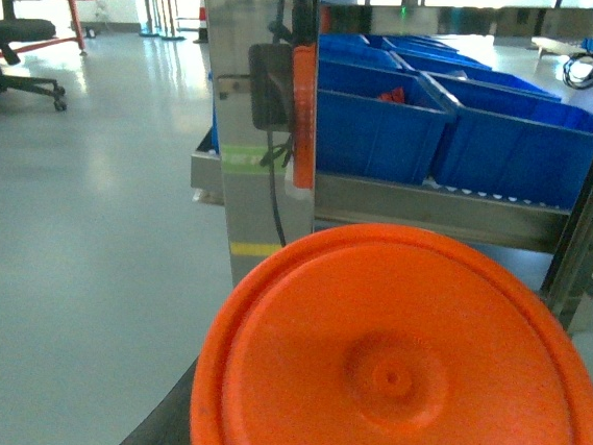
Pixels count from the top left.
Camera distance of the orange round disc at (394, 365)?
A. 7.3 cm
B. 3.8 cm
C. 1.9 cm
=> A. 7.3 cm
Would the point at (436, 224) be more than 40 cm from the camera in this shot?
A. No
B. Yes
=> B. Yes
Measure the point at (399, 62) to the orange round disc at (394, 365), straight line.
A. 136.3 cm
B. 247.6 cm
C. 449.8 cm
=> A. 136.3 cm
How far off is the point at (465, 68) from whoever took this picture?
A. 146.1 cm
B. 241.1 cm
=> A. 146.1 cm
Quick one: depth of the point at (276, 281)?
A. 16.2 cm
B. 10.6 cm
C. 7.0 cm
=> C. 7.0 cm
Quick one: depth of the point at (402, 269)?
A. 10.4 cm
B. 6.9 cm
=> B. 6.9 cm
